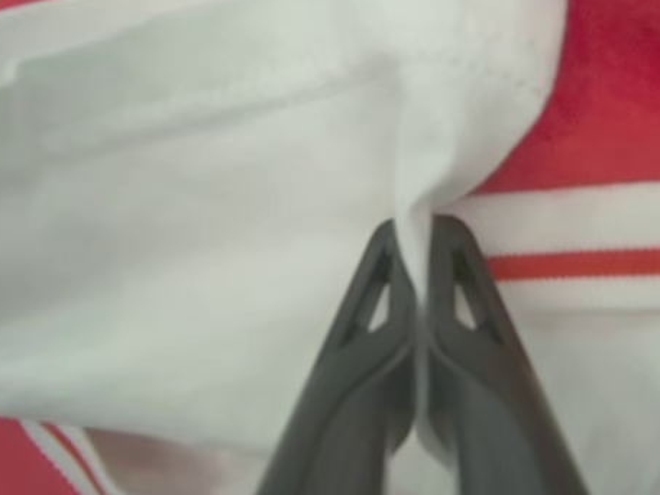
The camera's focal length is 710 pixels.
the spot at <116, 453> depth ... 13 centimeters
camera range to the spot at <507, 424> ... 7 centimeters
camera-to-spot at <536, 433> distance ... 7 centimeters
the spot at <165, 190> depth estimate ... 12 centimeters
